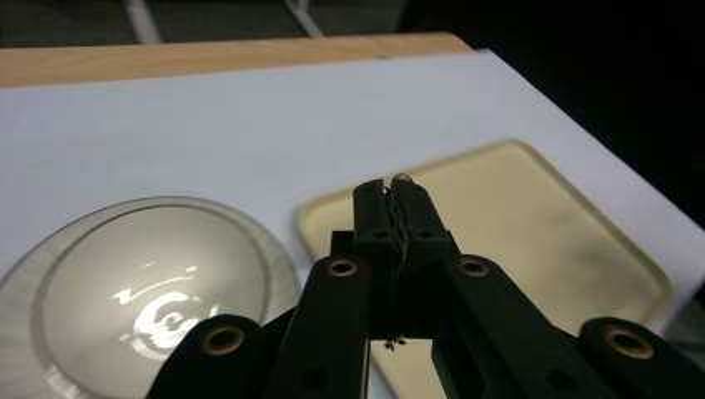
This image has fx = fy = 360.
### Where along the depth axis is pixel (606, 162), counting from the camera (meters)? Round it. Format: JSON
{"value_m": 0.58}

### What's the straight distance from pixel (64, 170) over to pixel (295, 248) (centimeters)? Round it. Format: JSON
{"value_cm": 21}

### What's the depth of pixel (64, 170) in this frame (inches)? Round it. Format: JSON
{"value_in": 12}

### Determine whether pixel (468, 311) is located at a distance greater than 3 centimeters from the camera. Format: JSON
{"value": true}

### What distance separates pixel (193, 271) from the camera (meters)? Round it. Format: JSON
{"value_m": 0.23}

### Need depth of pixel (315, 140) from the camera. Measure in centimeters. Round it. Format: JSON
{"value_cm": 41}

